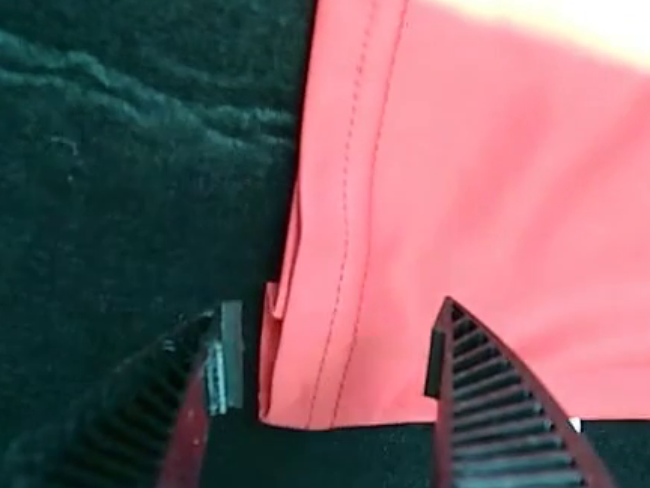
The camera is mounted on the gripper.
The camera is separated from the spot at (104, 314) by 161 millimeters.
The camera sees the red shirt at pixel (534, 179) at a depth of 155 millimeters.
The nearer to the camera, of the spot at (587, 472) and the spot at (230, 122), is the spot at (587, 472).
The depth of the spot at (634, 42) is 151 millimeters.
